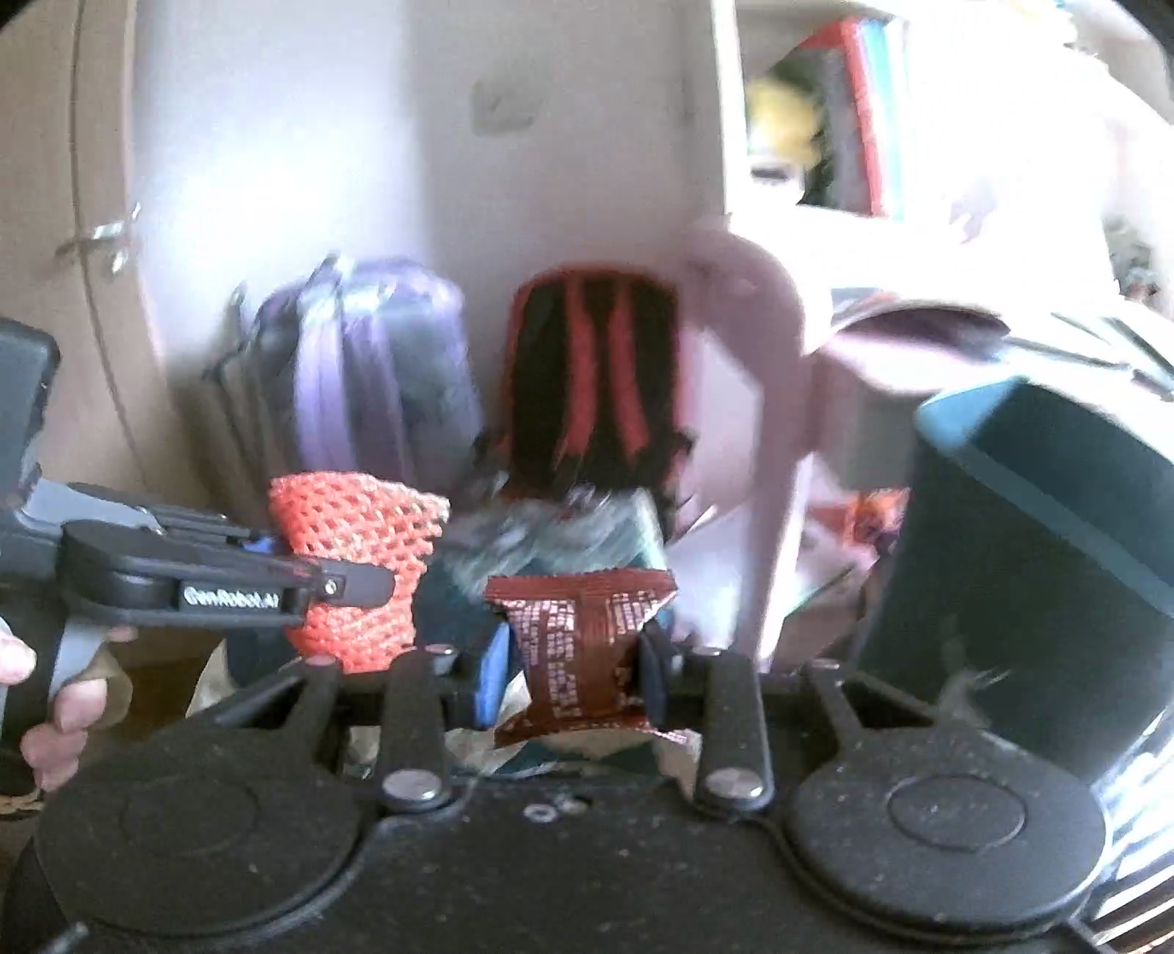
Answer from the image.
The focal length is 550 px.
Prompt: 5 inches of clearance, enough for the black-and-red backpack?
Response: No

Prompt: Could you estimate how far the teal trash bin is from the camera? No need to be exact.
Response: 7 inches

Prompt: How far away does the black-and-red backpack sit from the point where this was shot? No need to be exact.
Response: 31 inches

